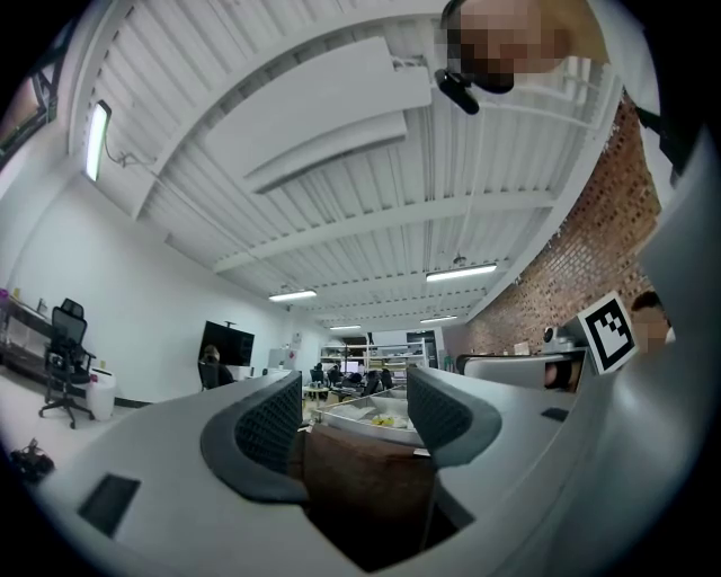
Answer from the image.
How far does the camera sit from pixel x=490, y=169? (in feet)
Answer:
4 feet
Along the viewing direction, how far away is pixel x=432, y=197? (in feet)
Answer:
6 feet
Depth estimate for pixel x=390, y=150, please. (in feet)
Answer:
4 feet
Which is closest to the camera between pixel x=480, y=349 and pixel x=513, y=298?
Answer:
Pixel x=513, y=298
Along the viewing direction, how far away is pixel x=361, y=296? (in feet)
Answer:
14 feet
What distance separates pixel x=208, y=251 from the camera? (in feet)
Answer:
9 feet
